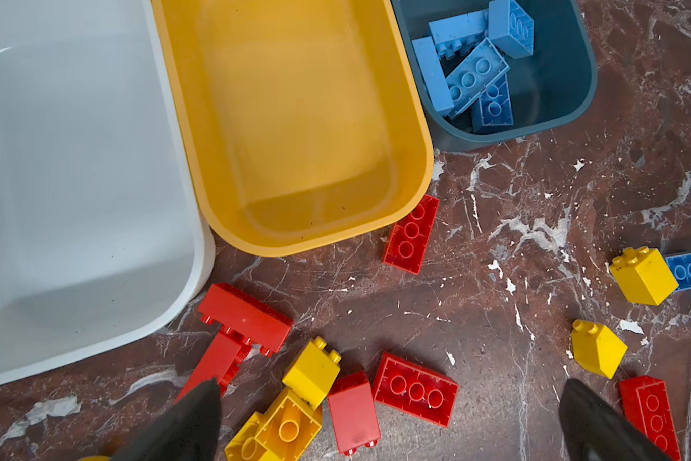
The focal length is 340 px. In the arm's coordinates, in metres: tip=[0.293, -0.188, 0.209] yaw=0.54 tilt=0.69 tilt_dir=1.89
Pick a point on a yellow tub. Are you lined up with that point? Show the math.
Yellow tub: pixel (295, 115)
Where the gripper would land if lowered vertically: (342, 321)
Error right in the picture ≈ -0.047 m
Error up in the picture ≈ 0.165 m
Picture right, in the arm's axes = (cos(yaw), sin(yaw)) = (cos(0.54), sin(0.54)) = (0.858, 0.514)
Picture up, in the arm's axes = (-sin(yaw), cos(yaw)) = (-0.514, 0.858)
Move = error right × picture right + error up × picture up = -0.047 × (0.858, 0.514) + 0.165 × (-0.514, 0.858) = (-0.125, 0.117) m
Target = tip + move = (0.293, -0.188) + (-0.125, 0.117) = (0.168, -0.071) m
Distance to move = √((-0.125)² + 0.117²) = 0.171 m
Lined up (within 0.02 m)? 0.171 ≥ 0.02, so no
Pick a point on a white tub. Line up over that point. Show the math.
White tub: pixel (39, 142)
Where the gripper would land if lowered vertically: (342, 321)
Error right in the picture ≈ -0.236 m
Error up in the picture ≈ 0.129 m
Picture right, in the arm's axes = (cos(yaw), sin(yaw)) = (cos(0.54), sin(0.54)) = (0.858, 0.514)
Picture up, in the arm's axes = (-sin(yaw), cos(yaw)) = (-0.514, 0.858)
Move = error right × picture right + error up × picture up = -0.236 × (0.858, 0.514) + 0.129 × (-0.514, 0.858) = (-0.269, -0.011) m
Target = tip + move = (0.293, -0.188) + (-0.269, -0.011) = (0.024, -0.199) m
Distance to move = √((-0.269)² + (-0.011)²) = 0.269 m
Lined up to begin with (within 0.02 m)? 0.269 ≥ 0.02, so no
